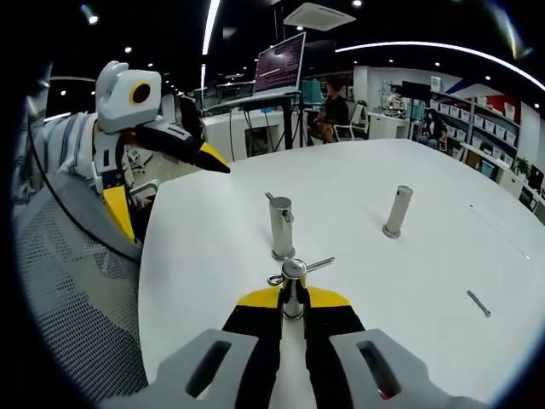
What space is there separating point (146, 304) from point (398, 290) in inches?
10.08

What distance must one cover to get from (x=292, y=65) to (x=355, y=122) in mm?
2909

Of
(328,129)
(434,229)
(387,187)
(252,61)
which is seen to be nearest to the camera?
(434,229)

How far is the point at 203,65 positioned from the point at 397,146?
5.754m

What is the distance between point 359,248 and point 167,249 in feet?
0.783

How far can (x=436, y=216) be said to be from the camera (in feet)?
0.742

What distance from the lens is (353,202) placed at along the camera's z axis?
0.271m

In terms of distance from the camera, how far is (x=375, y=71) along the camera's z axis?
3.933m

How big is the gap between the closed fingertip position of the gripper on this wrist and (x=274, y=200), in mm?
78

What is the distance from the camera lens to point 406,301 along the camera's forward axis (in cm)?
12.6

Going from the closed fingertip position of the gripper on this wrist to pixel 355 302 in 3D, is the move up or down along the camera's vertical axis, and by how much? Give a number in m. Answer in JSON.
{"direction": "down", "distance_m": 0.021}

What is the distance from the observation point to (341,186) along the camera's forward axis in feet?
1.042

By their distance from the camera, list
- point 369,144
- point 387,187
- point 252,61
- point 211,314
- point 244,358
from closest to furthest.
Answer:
point 244,358 → point 211,314 → point 387,187 → point 369,144 → point 252,61

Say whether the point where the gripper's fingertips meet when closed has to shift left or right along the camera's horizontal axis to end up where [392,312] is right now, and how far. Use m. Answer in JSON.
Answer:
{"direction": "right", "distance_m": 0.093}

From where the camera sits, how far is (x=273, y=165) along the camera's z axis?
16.16 inches

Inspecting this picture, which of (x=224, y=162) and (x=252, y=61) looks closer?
(x=224, y=162)

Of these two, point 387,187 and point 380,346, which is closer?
point 380,346

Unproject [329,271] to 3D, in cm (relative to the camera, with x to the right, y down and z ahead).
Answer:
(4.4, 6.2, 16.9)

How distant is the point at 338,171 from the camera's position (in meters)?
0.375

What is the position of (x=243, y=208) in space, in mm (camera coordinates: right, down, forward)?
(-63, -1, 268)

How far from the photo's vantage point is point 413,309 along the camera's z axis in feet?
0.382

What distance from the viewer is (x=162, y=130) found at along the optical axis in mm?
166

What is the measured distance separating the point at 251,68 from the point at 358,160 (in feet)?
18.675

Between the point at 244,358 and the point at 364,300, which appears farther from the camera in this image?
the point at 364,300

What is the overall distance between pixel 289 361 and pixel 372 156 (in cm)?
52.8

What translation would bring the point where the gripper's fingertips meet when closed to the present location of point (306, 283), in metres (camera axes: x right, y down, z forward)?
(0.017, 0.008, 0.033)

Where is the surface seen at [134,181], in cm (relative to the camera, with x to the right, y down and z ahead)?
(-292.9, -53.7, 257.7)
